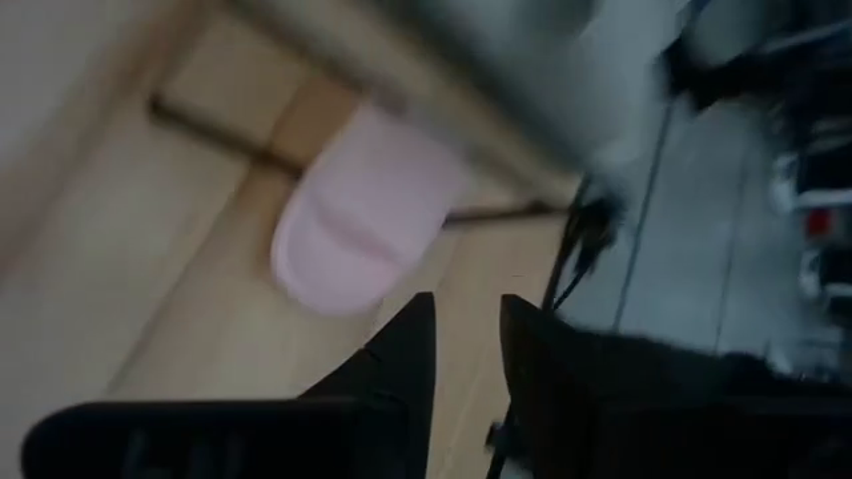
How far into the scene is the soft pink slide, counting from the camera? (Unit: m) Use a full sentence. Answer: The distance between the lens and the soft pink slide is 0.293 meters.
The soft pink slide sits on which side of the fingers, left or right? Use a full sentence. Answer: The side of the gripper that the soft pink slide is on is the left.
